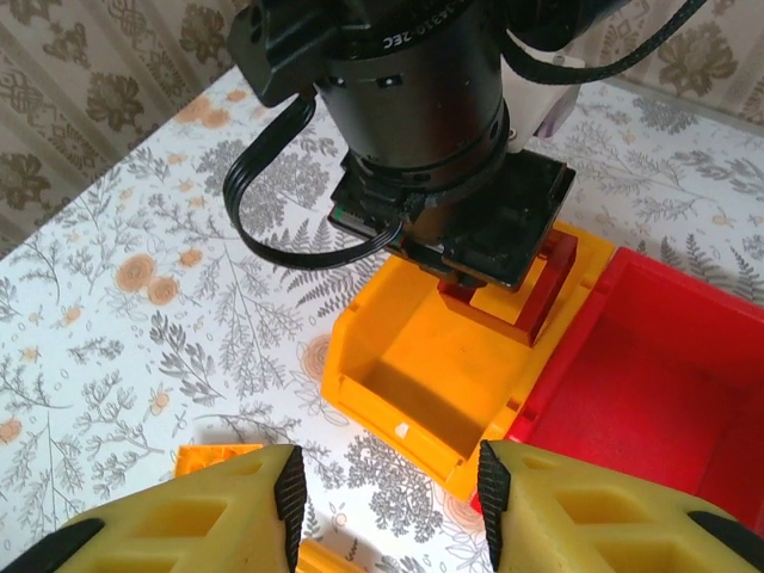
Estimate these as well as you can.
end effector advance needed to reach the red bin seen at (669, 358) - 0.20 m
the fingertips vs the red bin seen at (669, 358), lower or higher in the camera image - Lower
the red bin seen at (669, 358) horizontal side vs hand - Right
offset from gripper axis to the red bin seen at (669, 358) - Right by 0.20 m, then down by 0.11 m
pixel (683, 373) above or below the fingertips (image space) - Above
